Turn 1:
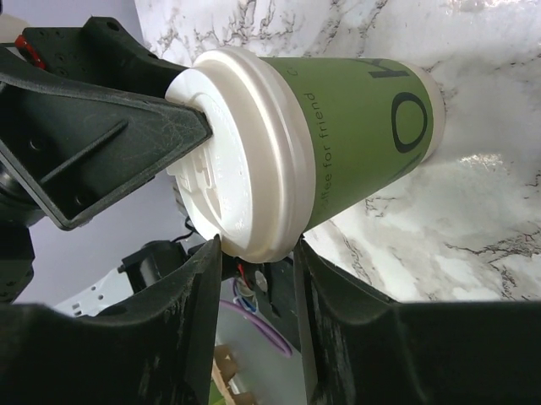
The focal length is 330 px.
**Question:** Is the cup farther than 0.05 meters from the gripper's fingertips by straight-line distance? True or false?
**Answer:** True.

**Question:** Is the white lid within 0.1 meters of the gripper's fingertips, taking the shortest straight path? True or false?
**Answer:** True.

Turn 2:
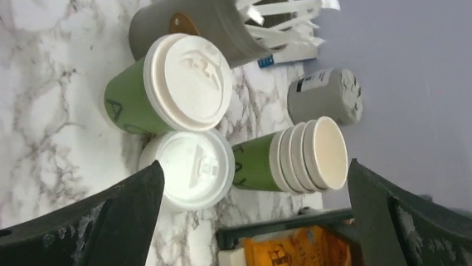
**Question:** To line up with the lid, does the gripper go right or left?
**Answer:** Left.

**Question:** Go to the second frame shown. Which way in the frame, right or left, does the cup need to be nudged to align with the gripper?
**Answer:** Right.

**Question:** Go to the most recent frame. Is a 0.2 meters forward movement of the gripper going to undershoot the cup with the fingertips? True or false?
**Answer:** False.

